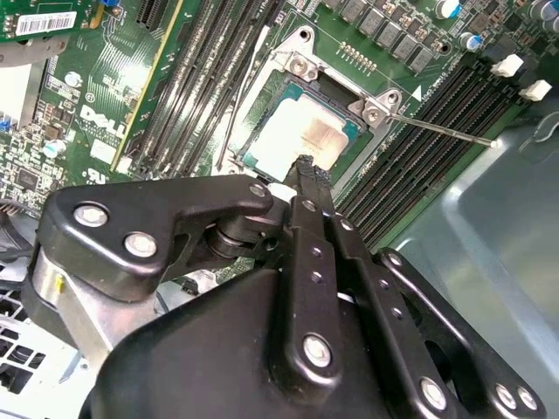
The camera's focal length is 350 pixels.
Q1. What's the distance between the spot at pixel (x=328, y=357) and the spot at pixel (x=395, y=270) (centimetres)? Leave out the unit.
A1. 5.8

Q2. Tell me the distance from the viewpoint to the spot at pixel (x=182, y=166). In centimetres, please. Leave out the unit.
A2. 20.4

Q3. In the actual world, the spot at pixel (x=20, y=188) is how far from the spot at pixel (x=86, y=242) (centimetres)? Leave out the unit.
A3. 20.5

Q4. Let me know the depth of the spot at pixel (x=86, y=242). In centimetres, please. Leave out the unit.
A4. 6.4

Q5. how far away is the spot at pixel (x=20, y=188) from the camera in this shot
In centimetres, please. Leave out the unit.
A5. 22.1

